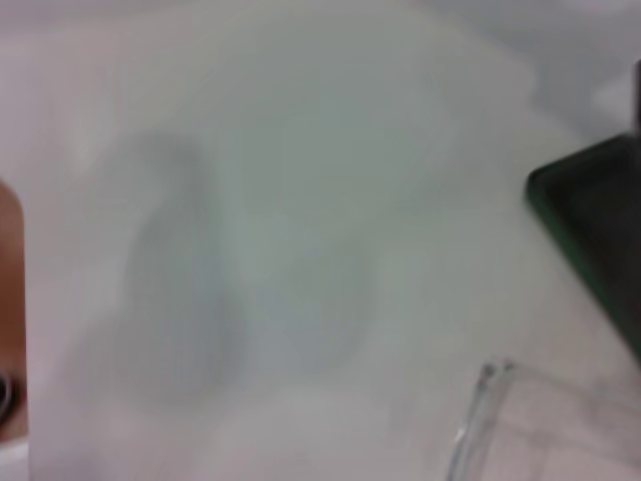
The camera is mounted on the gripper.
1. Give the pixel coordinates of any case.
590,220
2. Is point 196,41 or the brown strip the nearer one?
The brown strip, by the look of it.
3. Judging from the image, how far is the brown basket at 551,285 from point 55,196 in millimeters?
I can't see the brown basket here.
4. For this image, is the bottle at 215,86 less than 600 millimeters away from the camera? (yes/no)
No bottle in view, so I can't say.
